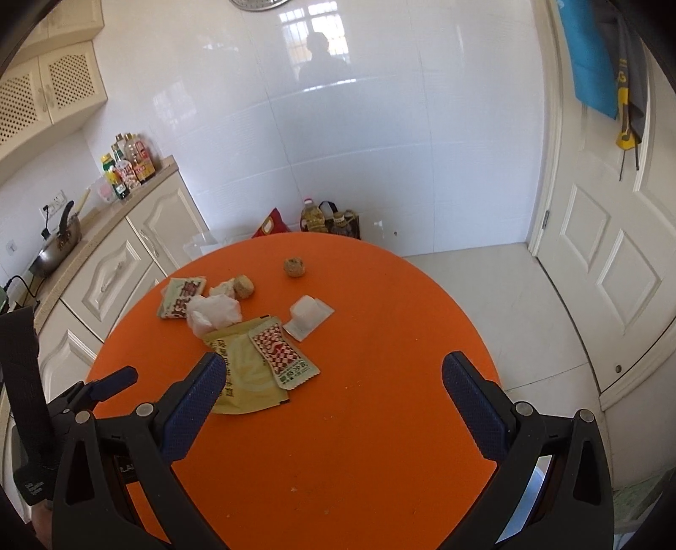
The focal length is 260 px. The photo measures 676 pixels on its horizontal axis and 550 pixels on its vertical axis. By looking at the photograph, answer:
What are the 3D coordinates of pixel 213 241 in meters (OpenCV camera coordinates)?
(-0.508, -0.163, 1.048)

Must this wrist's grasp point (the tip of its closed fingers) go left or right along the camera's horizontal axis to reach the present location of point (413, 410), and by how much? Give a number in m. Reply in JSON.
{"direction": "right", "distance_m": 0.061}

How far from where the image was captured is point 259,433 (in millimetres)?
179

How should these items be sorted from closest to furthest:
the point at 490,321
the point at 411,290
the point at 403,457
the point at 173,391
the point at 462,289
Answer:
the point at 173,391
the point at 403,457
the point at 411,290
the point at 490,321
the point at 462,289

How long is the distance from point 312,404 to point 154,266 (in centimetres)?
92.8

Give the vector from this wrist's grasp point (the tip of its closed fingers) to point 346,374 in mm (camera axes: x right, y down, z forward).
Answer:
(12, 42, 76)

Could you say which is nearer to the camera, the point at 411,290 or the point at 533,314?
the point at 411,290

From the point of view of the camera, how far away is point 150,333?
0.29 m

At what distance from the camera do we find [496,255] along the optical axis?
1.13 m

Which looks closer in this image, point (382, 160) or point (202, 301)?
point (202, 301)

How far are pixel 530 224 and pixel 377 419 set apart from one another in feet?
4.54

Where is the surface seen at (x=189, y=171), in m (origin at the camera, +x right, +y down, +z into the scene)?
(-0.638, -0.482, 0.978)

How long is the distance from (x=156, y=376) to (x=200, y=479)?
0.454 ft

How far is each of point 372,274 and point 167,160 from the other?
113.8 cm

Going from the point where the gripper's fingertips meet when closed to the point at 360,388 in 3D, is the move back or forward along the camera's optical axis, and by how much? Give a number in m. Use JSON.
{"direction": "forward", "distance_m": 0.064}

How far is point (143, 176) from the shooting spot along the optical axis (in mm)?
828

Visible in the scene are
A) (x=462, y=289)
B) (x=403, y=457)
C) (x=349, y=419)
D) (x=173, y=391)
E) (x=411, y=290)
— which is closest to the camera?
(x=173, y=391)

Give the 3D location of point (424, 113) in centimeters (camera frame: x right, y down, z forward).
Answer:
(35.0, -61.5, 78.1)

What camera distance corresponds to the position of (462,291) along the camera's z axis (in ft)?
3.44

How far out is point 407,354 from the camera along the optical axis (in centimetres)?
20.5

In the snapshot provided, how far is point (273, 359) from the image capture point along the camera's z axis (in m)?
0.22

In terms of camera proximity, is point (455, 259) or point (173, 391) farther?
point (455, 259)

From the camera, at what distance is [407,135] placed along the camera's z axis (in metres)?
0.85

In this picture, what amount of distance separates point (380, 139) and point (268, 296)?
2.760 ft

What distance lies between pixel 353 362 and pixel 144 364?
260 millimetres

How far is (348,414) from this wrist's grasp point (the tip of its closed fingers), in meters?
0.08

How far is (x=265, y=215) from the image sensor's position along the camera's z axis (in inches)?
44.91
